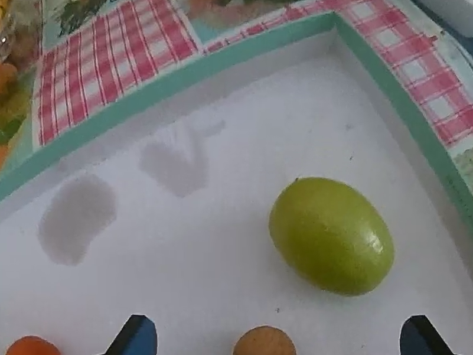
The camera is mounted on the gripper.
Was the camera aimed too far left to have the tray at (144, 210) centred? No
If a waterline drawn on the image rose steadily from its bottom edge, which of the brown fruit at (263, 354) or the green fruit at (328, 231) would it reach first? The brown fruit
